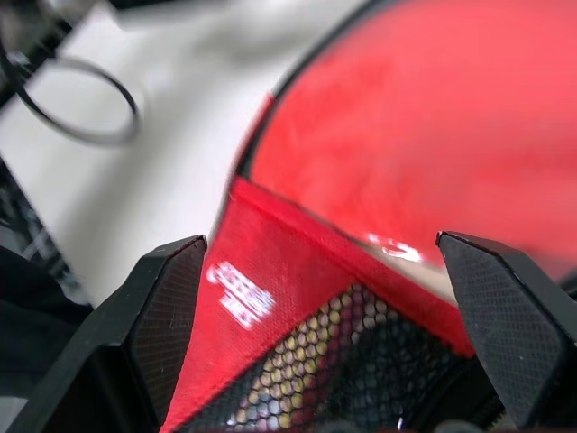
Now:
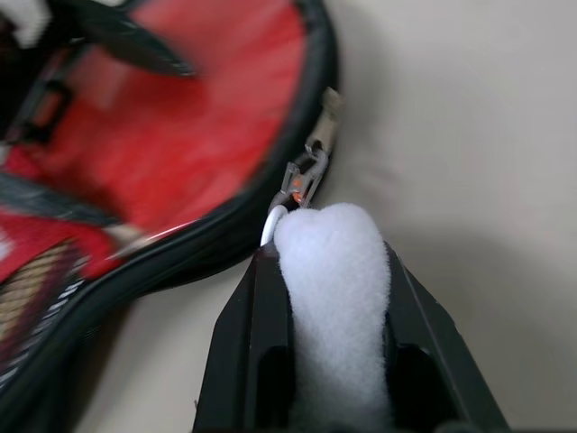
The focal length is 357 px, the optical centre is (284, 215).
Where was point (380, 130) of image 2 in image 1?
out of view
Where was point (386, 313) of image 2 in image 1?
on the gripper
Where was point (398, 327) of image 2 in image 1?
on the gripper
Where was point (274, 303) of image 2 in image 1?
on the gripper
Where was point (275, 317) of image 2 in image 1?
on the gripper
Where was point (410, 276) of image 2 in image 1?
on the gripper
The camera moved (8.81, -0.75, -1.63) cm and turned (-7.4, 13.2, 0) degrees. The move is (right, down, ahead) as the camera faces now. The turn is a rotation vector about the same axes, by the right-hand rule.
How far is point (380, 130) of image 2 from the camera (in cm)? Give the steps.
Same point in image 1: out of view, so can't triangulate
Estimated depth ≈ 14.9 cm
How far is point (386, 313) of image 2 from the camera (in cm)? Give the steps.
Same point in image 1: it moves with the camera, so can't triangulate
Estimated depth ≈ 6.4 cm
